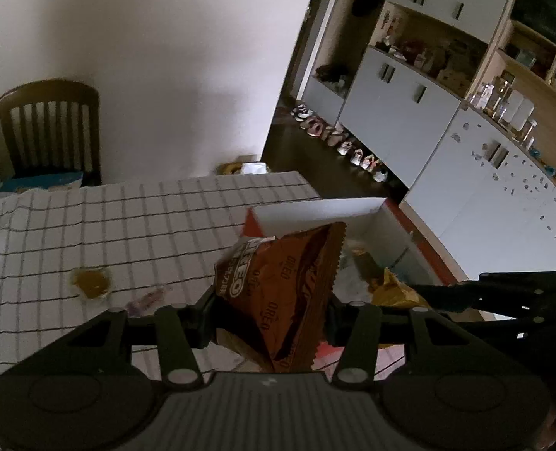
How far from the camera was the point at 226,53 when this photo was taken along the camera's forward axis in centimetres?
96.3

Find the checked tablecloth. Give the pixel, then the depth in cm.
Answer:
(117, 227), 43.1 cm

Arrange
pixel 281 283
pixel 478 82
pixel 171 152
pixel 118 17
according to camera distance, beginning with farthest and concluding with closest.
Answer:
pixel 478 82 → pixel 171 152 → pixel 118 17 → pixel 281 283

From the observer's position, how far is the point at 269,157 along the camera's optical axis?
2147 millimetres

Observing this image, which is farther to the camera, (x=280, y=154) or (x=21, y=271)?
(x=280, y=154)

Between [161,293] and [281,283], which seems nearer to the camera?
[281,283]

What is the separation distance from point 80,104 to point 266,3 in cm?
77.1

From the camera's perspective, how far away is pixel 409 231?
0.476 meters

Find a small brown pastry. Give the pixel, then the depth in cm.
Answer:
(91, 283), 33.0 cm

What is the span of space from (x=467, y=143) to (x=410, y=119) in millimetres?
505

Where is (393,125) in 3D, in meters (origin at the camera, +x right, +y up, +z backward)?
(0.905, 0.775, -2.035)

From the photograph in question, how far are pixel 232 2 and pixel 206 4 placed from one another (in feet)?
0.324

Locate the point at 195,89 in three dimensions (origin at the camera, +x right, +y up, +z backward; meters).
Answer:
(-0.323, 0.541, -1.028)

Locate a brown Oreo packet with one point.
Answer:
(283,289)

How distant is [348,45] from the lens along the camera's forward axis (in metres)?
2.490

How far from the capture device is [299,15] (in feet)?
3.117

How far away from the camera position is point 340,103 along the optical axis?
2.486m

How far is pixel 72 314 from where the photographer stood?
1.014 feet

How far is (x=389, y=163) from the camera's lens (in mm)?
2156

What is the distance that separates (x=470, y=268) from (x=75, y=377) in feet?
6.986
